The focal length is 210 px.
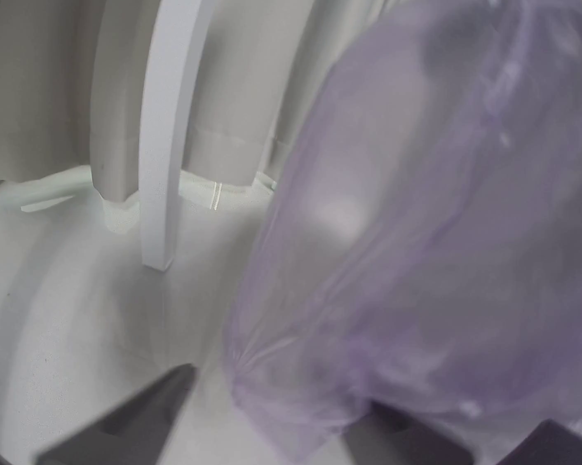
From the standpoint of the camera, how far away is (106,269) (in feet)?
0.525

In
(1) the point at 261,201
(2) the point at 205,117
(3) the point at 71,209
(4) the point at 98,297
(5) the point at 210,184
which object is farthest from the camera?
(1) the point at 261,201

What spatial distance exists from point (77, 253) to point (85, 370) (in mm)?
133

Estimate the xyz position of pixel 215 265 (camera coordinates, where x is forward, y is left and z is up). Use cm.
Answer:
(23.1, 8.5, -3.8)

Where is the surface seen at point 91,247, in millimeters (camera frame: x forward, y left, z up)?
(169, 215, -11)

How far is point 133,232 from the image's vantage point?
0.710 feet

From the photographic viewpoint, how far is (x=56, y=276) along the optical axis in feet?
0.408

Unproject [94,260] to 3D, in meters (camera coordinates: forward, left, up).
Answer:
(0.160, 0.200, -0.024)

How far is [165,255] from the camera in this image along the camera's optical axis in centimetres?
18.0

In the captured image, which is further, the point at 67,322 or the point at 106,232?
the point at 106,232

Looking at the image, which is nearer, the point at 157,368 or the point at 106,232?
the point at 157,368

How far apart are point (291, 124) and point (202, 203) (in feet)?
0.719

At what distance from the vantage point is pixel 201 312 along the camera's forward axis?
175mm

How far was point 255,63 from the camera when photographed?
265 millimetres

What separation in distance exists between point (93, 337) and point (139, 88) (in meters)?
0.264

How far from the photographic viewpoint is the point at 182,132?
13.4cm

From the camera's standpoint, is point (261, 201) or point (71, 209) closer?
point (71, 209)

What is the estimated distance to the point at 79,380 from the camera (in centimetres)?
7.9

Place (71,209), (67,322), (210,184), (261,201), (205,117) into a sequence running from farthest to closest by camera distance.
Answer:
(261,201) > (210,184) > (205,117) > (71,209) > (67,322)

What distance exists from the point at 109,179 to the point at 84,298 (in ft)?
0.470

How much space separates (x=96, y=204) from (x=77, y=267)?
0.123 metres

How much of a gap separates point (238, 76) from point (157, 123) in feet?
0.729

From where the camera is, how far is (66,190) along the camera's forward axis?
0.705 feet
